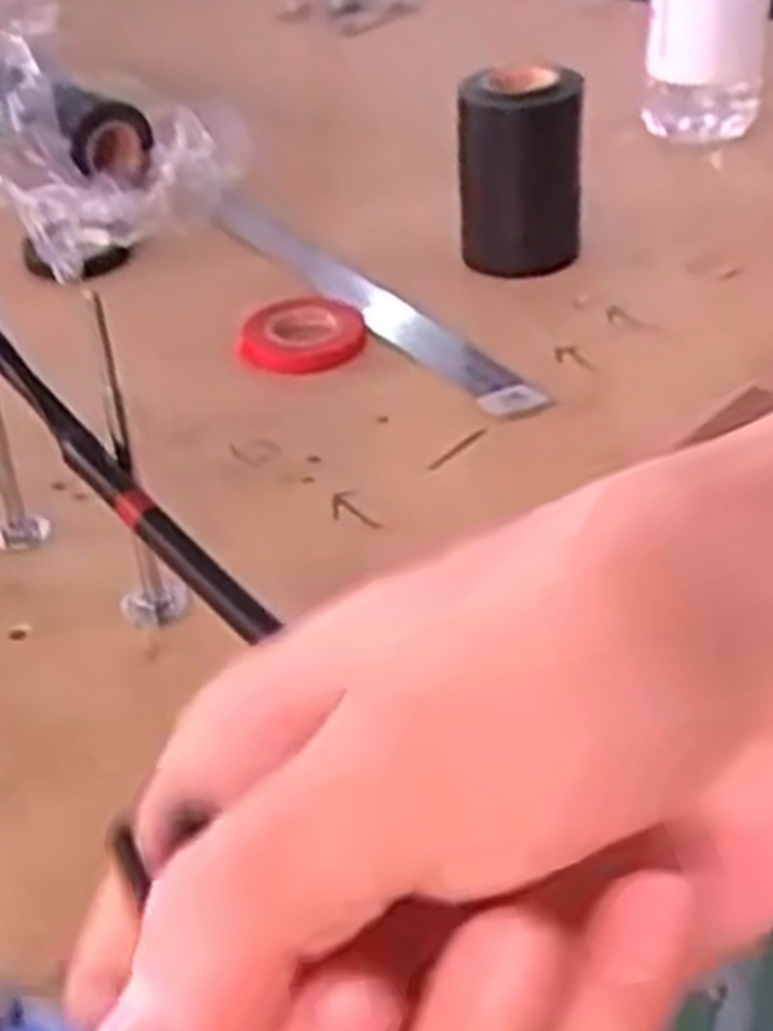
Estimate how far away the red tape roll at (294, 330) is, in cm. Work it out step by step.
Edges: (236, 348), (366, 327)
True span ≈ 6.4 cm
Apparent span = sqrt((366 - 236)^2 + (348 - 327)^2) = 132 px
Focal length ≈ 1420 px
Distance from the camera = focal length * true span / apparent span = 1420 * 6.4 / 132 = 68.8 cm
